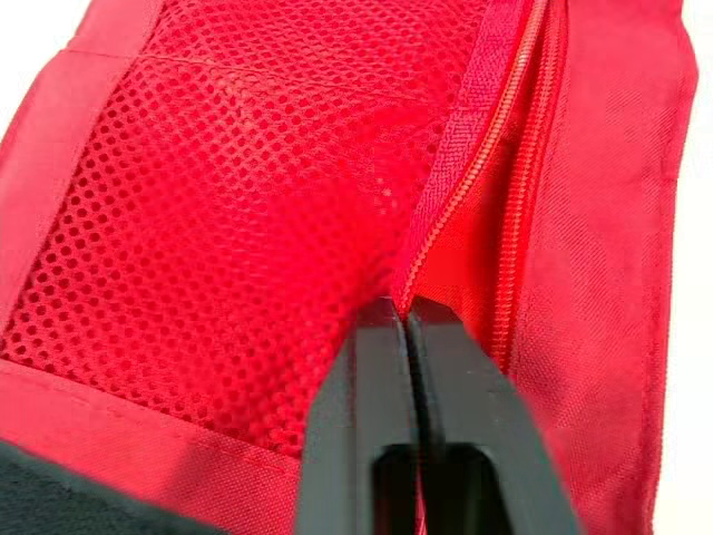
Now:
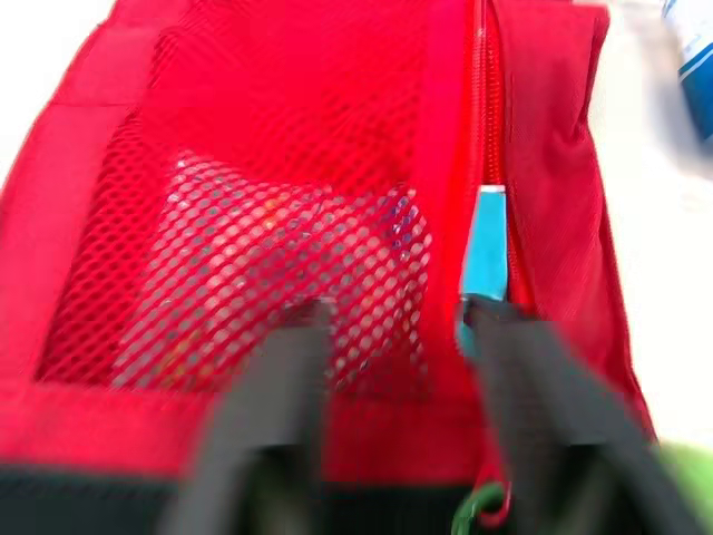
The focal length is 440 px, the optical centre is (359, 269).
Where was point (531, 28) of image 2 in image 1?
out of view
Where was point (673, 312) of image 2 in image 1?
out of view
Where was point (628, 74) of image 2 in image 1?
out of view
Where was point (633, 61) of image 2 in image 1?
out of view
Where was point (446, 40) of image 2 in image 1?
out of view
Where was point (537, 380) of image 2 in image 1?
on the gripper
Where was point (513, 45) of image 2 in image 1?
out of view
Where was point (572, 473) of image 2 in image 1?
on the gripper
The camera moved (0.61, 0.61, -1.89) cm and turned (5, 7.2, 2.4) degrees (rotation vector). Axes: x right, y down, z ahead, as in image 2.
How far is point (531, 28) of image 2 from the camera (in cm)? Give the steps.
Match in image 1: out of view, so can't triangulate
Depth by eye ≈ 14.0 cm
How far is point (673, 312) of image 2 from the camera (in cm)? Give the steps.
Match in image 1: out of view, so can't triangulate
Depth by eye ≈ 13.3 cm
